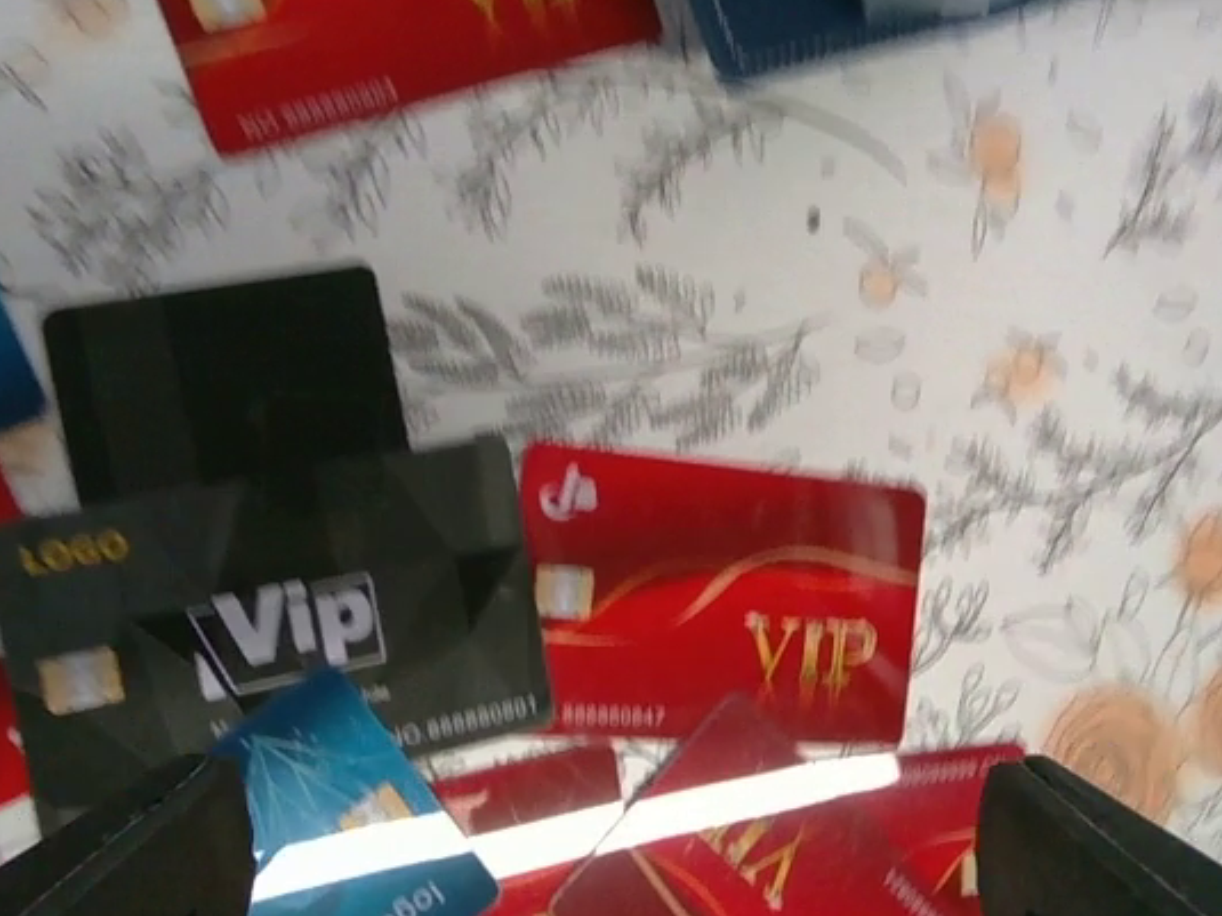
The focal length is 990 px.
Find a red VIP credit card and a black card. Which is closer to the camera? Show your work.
Red VIP credit card: pixel (727, 579), depth ≈ 19.1 cm
Black card: pixel (222, 384), depth ≈ 16.4 cm
Comparison: 16.4 < 19.1
Answer: black card
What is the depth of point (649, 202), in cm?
18.7
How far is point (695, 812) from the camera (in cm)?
18.9
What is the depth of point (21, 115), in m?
0.156
